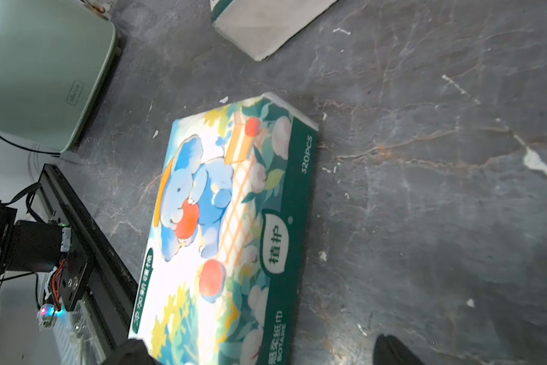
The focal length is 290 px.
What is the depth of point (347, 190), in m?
0.171
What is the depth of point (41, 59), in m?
0.432
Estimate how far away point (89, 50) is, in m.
0.464
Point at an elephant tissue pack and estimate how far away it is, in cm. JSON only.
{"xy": [217, 291], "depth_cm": 13.9}
